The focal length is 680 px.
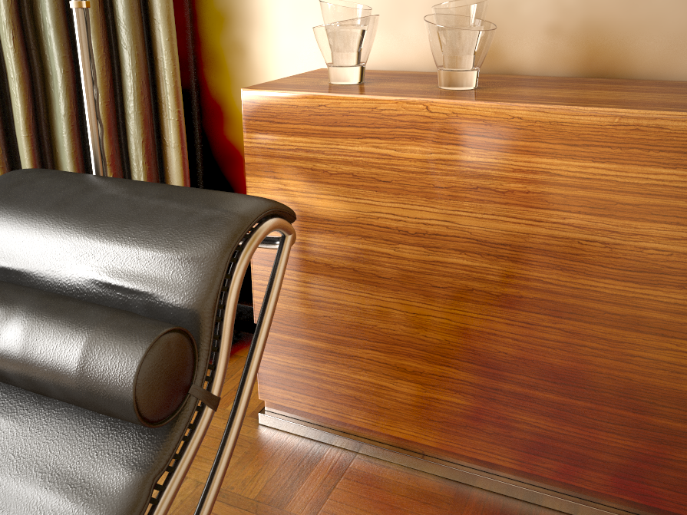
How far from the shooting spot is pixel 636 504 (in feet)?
4.90

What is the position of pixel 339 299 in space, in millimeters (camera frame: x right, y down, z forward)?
(-9, 97, 1595)

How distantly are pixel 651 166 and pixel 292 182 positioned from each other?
0.74 meters

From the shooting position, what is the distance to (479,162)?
4.39 feet

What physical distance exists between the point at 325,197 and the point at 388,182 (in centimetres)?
16

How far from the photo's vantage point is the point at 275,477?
167 centimetres

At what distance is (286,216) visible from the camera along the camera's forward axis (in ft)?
3.66

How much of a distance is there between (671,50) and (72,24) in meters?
1.51

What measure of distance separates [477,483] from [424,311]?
437 millimetres

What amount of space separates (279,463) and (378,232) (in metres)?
0.64

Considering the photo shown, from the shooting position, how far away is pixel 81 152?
1.83m

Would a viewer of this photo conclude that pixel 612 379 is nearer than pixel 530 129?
No

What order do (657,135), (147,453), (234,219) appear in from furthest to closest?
(657,135), (234,219), (147,453)

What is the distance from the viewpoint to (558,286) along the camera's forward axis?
1.36 m

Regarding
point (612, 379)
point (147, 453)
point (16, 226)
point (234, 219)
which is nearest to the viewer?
point (147, 453)

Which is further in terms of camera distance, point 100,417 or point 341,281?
point 341,281

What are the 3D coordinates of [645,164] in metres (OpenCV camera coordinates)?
(0.54, -0.17, 1.21)

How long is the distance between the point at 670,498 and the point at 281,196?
1.02 m

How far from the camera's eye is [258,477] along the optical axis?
5.48ft

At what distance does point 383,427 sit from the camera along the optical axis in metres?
1.67

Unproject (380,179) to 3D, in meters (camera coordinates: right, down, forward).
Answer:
(0.08, -0.17, 1.44)

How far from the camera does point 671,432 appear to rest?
1.37m
